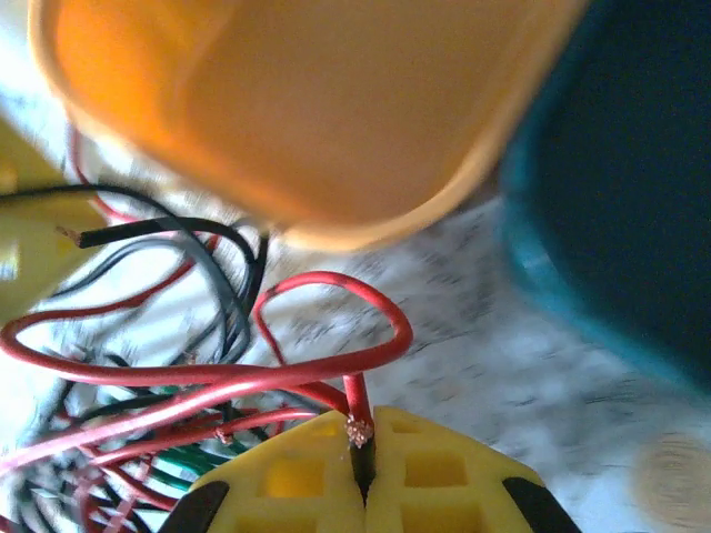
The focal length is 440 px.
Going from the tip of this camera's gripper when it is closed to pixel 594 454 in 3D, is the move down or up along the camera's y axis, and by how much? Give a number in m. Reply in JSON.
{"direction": "down", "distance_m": 0.039}

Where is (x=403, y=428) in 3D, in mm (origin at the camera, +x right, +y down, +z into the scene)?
(8, 30, 81)

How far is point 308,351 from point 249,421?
36 mm

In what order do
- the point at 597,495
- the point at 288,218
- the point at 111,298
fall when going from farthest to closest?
the point at 111,298, the point at 597,495, the point at 288,218

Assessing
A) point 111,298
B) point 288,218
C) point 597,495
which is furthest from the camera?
point 111,298

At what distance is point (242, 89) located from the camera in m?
0.204

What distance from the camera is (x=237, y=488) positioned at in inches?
2.42

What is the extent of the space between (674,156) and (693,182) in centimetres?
1.4

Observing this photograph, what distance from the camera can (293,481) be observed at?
0.072m

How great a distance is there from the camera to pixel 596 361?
176 millimetres

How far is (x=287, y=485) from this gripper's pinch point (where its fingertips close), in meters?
0.026

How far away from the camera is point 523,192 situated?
0.399 ft

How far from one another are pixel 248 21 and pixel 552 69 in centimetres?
15.0

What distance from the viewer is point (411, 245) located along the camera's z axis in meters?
0.189

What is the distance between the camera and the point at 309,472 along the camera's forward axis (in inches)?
2.81

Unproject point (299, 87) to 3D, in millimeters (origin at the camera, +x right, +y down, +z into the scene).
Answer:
(-28, -84, 202)

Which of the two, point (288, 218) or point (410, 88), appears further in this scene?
point (410, 88)

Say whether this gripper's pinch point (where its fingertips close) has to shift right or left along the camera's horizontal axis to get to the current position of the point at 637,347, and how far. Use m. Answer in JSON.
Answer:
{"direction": "right", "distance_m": 0.072}

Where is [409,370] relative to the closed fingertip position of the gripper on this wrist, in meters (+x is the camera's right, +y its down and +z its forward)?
(0.020, 0.007, 0.086)

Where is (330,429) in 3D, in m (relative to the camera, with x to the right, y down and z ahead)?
(-0.005, 0.030, 0.081)

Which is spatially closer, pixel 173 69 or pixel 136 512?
pixel 136 512

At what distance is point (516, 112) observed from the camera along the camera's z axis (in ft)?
0.418

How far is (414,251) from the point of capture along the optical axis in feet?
0.617

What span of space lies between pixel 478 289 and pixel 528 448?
66mm

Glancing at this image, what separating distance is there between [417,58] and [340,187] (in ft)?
0.237

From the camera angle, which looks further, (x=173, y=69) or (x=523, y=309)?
(x=173, y=69)

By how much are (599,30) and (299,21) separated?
0.447ft
